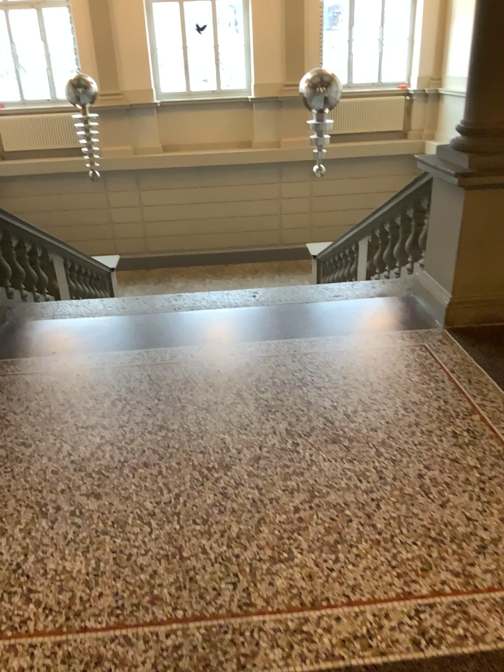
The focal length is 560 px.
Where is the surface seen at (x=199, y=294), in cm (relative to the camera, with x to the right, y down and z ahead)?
(-38, -25, 407)

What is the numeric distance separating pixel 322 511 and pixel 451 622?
55cm

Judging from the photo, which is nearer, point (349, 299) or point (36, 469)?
point (36, 469)

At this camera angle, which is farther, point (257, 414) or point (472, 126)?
point (472, 126)

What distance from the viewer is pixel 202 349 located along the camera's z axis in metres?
3.23

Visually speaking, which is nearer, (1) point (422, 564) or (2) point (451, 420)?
(1) point (422, 564)

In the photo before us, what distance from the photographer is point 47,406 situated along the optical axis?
2727 mm

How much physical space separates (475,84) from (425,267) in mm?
1428

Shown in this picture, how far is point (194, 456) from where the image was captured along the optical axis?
2.32 m

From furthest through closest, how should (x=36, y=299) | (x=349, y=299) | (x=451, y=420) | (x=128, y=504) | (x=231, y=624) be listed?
(x=36, y=299), (x=349, y=299), (x=451, y=420), (x=128, y=504), (x=231, y=624)

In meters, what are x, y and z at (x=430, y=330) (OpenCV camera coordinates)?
(1.08, 0.01, 3.35)

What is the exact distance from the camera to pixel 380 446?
235 centimetres

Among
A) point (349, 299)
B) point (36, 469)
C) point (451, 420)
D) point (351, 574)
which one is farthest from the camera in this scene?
point (349, 299)

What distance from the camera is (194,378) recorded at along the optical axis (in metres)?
2.93

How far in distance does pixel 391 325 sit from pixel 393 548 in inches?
71.0

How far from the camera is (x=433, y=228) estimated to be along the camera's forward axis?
13.2ft

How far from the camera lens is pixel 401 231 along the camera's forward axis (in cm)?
472

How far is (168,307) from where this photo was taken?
3.85 meters

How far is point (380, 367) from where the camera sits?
2.97 metres

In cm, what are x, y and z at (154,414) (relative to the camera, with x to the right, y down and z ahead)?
(-45, 41, 262)

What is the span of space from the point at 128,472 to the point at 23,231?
3016 millimetres

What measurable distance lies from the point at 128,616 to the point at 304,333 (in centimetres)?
204

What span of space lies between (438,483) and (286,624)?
844mm
